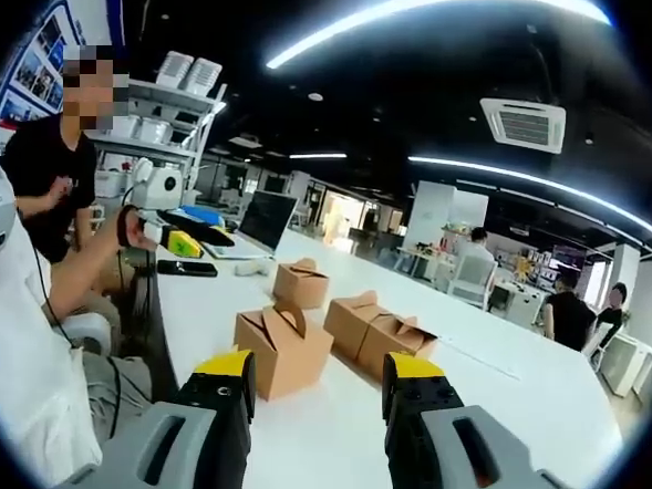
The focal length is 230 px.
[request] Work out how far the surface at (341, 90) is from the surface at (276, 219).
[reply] Around 269.9 centimetres, point to point.
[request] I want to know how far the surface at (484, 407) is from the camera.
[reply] Close to 26.0 centimetres.
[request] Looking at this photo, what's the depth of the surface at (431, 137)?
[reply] I'd estimate 313.0 centimetres.
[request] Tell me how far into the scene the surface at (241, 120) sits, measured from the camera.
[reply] 433.7 centimetres from the camera.
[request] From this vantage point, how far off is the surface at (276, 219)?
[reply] Somewhere near 93.1 centimetres.
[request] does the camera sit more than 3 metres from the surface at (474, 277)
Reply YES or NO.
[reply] NO
